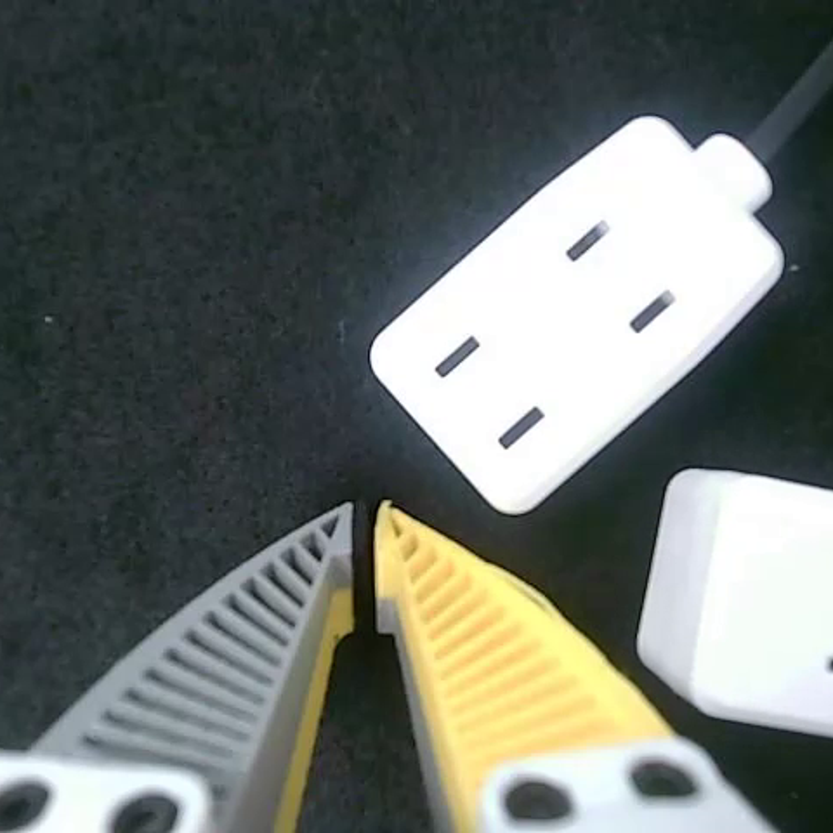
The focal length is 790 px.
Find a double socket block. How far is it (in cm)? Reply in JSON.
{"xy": [577, 339], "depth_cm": 9.7}
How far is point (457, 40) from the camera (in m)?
0.12
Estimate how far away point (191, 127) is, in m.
0.12
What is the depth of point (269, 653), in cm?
9.2
